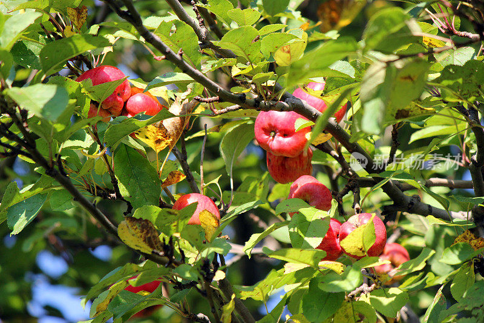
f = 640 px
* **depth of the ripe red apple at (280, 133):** 88.1 centimeters
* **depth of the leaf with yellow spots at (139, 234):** 70.2 centimeters
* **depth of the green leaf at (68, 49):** 68.8 centimeters
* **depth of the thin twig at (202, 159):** 88.8 centimeters
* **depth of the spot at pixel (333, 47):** 58.9 centimeters
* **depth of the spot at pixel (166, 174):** 85.9 centimeters
